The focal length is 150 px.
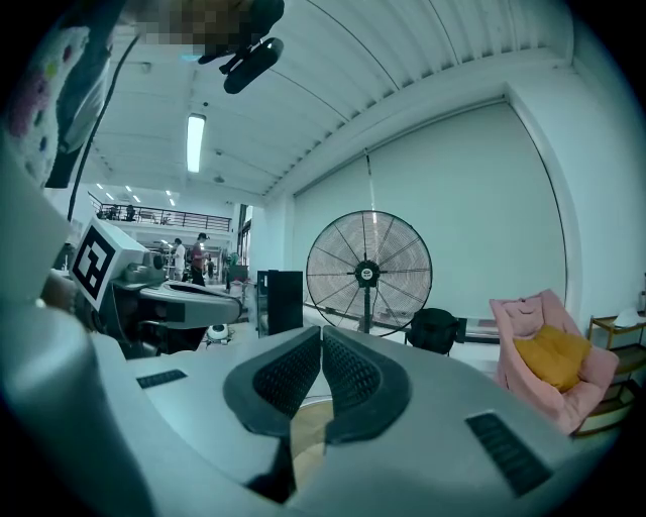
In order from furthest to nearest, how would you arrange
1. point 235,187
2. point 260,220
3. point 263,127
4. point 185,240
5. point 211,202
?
point 211,202 → point 185,240 → point 260,220 → point 235,187 → point 263,127

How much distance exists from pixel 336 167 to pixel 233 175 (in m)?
2.065

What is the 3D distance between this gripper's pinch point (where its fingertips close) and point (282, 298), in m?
1.505

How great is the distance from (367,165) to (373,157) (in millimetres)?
128

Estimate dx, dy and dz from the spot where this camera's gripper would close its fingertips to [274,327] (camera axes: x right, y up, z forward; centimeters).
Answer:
(-49.8, -69.3, 131.8)

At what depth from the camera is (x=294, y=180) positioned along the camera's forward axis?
2.609 meters

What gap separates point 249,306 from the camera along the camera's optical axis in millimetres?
2940

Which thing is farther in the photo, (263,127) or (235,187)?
(235,187)

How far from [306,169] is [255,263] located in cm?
292.6

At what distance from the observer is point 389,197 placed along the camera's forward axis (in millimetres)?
1542

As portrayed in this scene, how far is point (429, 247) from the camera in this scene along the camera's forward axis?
122.4 centimetres

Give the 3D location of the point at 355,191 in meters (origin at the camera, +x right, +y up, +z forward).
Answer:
(0.417, 0.822, 1.891)

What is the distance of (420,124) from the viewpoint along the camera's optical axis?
1.178 metres

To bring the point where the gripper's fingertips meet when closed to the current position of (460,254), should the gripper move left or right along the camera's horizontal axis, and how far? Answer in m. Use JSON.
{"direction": "right", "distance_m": 1.141}

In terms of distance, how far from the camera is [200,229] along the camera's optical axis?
5.912m

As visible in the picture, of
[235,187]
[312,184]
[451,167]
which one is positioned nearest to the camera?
[451,167]

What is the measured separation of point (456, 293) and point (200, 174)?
423.9 cm

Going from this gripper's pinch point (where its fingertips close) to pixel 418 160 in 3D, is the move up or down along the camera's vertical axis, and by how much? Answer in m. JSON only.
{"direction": "up", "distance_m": 1.019}

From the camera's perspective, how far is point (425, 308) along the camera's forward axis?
1205 mm

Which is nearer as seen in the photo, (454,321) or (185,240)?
(454,321)

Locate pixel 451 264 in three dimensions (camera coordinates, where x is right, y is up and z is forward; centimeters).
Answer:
(107.9, -8.3, 106.9)

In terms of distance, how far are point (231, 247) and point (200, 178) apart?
4502mm

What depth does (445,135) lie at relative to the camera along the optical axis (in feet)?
3.371

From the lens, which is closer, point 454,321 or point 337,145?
point 454,321

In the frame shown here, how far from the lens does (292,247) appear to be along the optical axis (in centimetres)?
302.7

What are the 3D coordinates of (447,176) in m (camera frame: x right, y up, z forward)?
(1.125, 0.710, 1.074)

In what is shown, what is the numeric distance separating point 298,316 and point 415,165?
203.3cm
